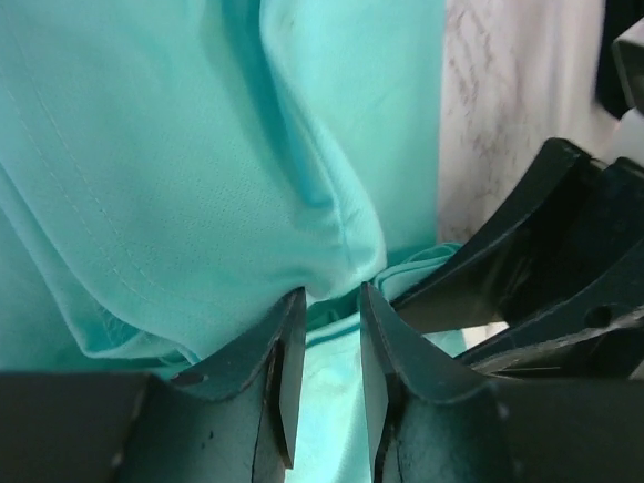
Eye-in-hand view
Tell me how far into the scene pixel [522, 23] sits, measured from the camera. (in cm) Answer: 23.0 cm
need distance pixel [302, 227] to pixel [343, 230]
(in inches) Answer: 0.6 in
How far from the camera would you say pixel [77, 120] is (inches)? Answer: 4.8 in
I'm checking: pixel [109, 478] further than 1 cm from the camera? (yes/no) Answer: yes
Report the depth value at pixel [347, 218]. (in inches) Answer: 6.7 in
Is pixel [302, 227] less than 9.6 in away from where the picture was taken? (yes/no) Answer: yes
